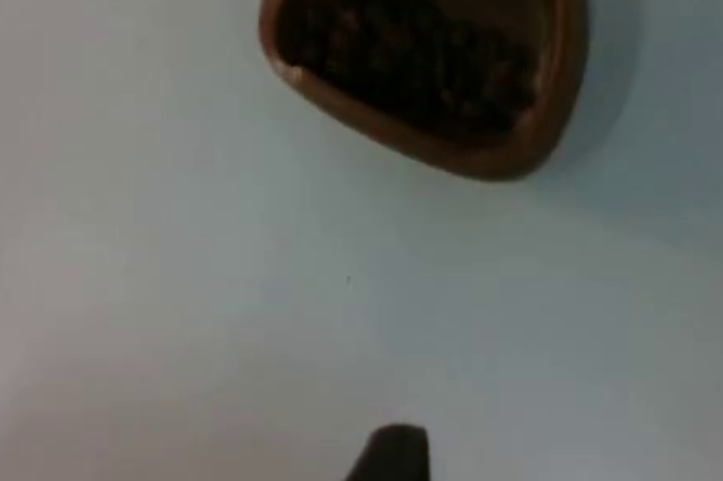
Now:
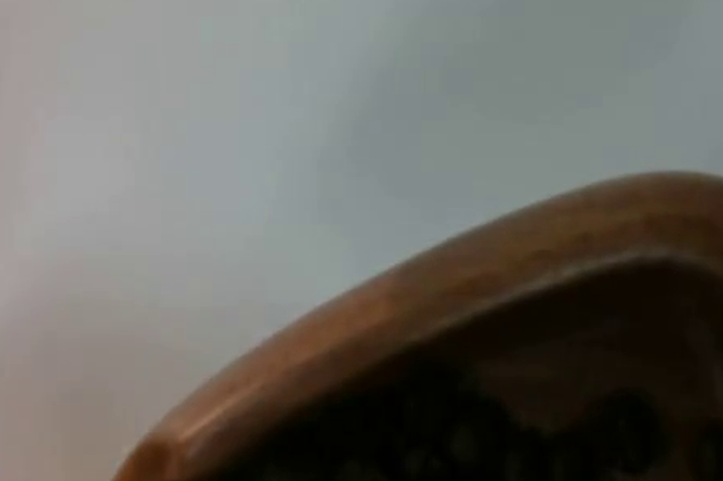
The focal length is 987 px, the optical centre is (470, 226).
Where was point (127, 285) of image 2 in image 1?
[320, 443]
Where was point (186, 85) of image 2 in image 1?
[368, 211]
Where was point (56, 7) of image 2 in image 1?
[220, 134]
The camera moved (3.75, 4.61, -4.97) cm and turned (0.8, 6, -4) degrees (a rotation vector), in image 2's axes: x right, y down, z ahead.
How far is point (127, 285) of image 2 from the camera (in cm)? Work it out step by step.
Match in image 1: (320, 443)
Lens distortion: small
Corrected for the turn = (320, 443) rotated by (-0.8, -6, 4) degrees = (196, 448)
Parallax in y = 448 - 285 = 163 px
Pixels from centre = 448 - 226 = 222 px
Depth = (focal length * move down - pixels from centre * move ahead) / parallax = (987 * 4.61 - 222 * (-4.97)) / 163 = (4550.07 - (-1103.34)) / 163 = 5653.41 / 163 = 34.7 cm
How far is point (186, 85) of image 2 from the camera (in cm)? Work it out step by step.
Match in image 1: (368, 211)
Lens distortion: small
Corrected for the turn = (368, 211) rotated by (-0.8, -6, 4) degrees = (263, 214)
Parallax in y = 214 - 85 = 129 px
Pixels from centre = 214 - 226 = -12 px
Depth = (focal length * move down - pixels from centre * move ahead) / parallax = (987 * 4.61 - (-12) * (-4.97)) / 129 = (4550.07 - 59.64) / 129 = 4490.43 / 129 = 34.8 cm
